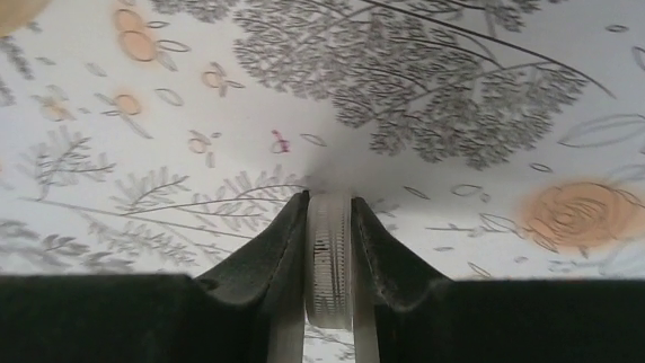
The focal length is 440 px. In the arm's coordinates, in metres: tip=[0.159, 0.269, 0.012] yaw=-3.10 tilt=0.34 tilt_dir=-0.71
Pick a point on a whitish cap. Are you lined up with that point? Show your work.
Whitish cap: at (329, 256)
Spot straight below the gripper: (329, 202)
Offset right in the picture ≈ 0.006 m
Offset up in the picture ≈ 0.002 m
Picture right, in the arm's axes = (cos(yaw), sin(yaw)) = (cos(-3.10), sin(-3.10)) = (-0.999, -0.042)
Picture up, in the arm's axes = (-sin(yaw), cos(yaw)) = (0.042, -0.999)
Move = offset right × picture right + offset up × picture up = 0.006 × (-0.999, -0.042) + 0.002 × (0.042, -0.999) = (-0.006, -0.002) m
New position = tip + move = (0.159, 0.269) + (-0.006, -0.002) = (0.153, 0.267) m
Length of the move = √((-0.006)² + (-0.002)²) = 0.006 m
Lined up (within 0.02 m)? 0.006 < 0.02, so yes
